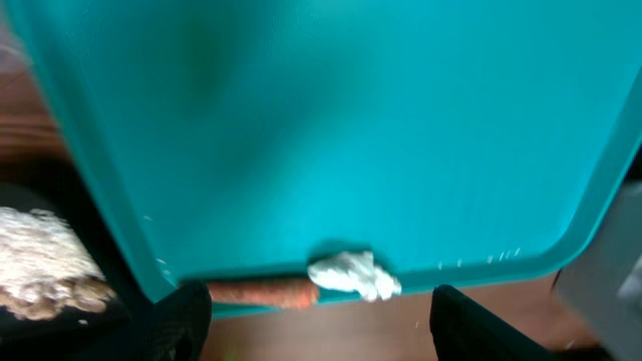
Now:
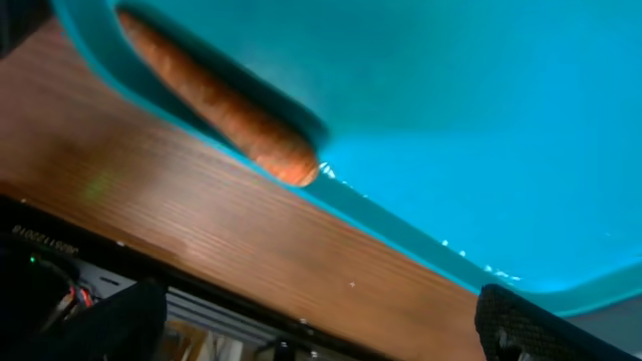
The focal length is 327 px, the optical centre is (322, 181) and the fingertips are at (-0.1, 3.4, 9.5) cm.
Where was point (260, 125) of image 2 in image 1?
[268, 289]
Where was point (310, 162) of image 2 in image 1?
[307, 287]
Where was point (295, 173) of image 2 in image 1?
[304, 299]
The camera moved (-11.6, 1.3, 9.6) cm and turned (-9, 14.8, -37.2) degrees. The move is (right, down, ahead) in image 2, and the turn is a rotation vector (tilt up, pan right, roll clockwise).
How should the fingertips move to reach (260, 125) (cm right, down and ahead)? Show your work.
Same point in image 1: (268, 289)
Lens distortion: small
Corrected for the turn = (268, 289) rotated by (9, -14.8, 37.2) degrees = (140, 160)
Parallax in x = 140 - 260 = -120 px
Pixels from centre = 140 - 322 = -182 px
Depth = (focal length * move right - pixels from centre * move ahead) / parallax = (327 * (-11.6) - (-182) * 9.6) / (-120) = (-3793.2 - (-1747.2)) / (-120) = -2046 / (-120) = 17.1 cm
Right of the camera = (x - centre x) * depth / focal length = (260 - 322) * 17.1 / 327 = -3.2 cm
Down from the camera = (y - centre y) * depth / focal length = (125 - 181) * 17.1 / 327 = -2.9 cm
Offset = (right, down, depth) - fingertips = (-3.2, -2.9, 17.1) - (-0.1, 3.4, 9.5) = (-3.1, -6.3, 7.6) cm
Between the fingers? no
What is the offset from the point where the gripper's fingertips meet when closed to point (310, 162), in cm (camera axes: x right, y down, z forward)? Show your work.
Same point in image 1: (307, 287)
Lens distortion: small
Corrected for the turn = (307, 287) rotated by (9, -14.8, 37.2) degrees = (179, 182)
Parallax in x = 179 - 310 = -131 px
Pixels from centre = 179 - 322 = -143 px
Depth = (focal length * move right - pixels from centre * move ahead) / parallax = (327 * (-11.6) - (-143) * 9.6) / (-131) = (-3793.2 - (-1372.8)) / (-131) = -2420.4 / (-131) = 18.5 cm
Right of the camera = (x - centre x) * depth / focal length = (310 - 322) * 18.5 / 327 = -0.7 cm
Down from the camera = (y - centre y) * depth / focal length = (162 - 181) * 18.5 / 327 = -1.1 cm
Offset = (right, down, depth) - fingertips = (-0.7, -1.1, 18.5) - (-0.1, 3.4, 9.5) = (-0.6, -4.5, 9.0) cm
Between the fingers? no
